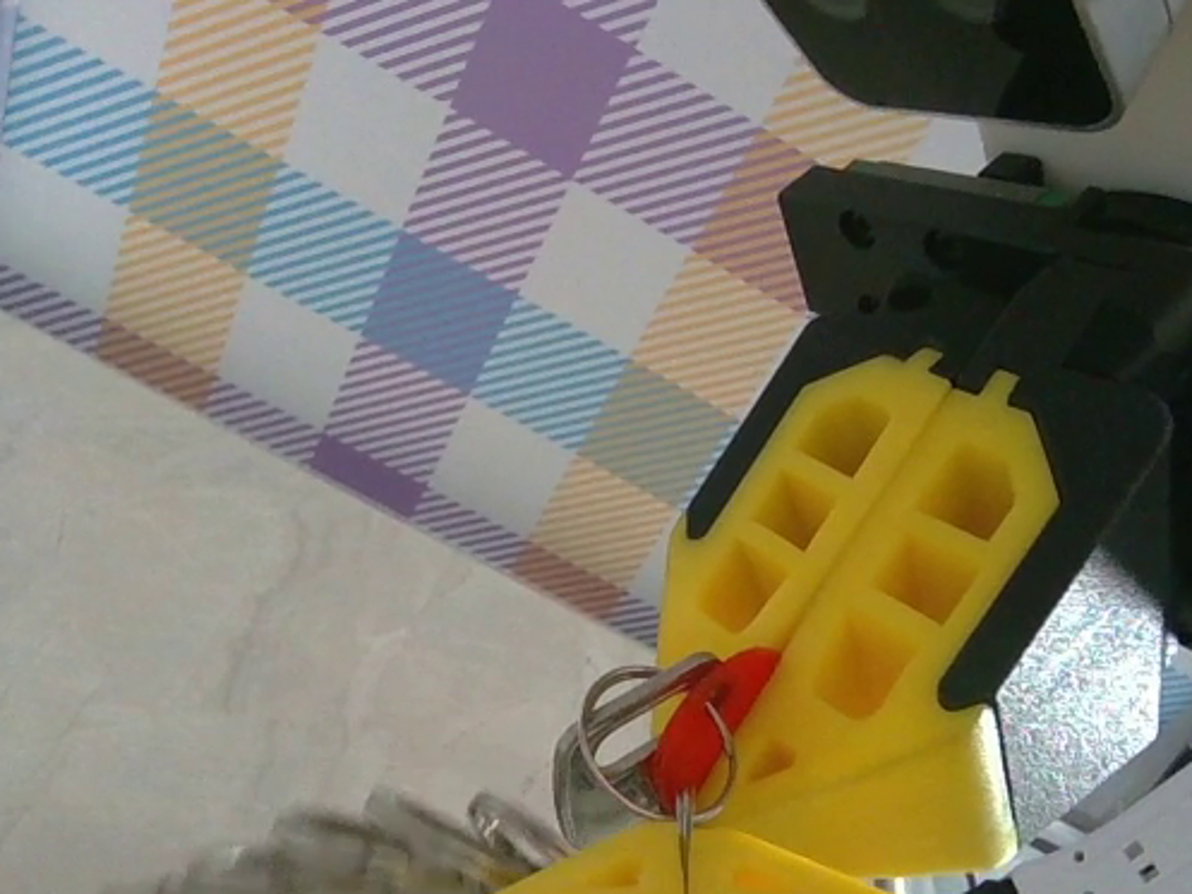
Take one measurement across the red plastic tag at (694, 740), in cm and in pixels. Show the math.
True size ≈ 2.0 cm
Edge pixels: (660, 797), (750, 650)
Size in pixels = √((750 - 660)² + (797 - 650)²) = 172 px
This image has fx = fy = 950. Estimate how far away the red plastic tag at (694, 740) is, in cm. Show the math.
Depth = focal length × true size / size in pixels = 950 × 2.0 / 172 = 11.0 cm
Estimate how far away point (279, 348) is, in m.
0.69
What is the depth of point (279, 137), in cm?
61.2
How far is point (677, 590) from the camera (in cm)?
12.4
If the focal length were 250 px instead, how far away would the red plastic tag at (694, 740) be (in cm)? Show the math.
Depth = focal length × true size / size in pixels = 250 × 2.0 / 172 = 2.9 cm
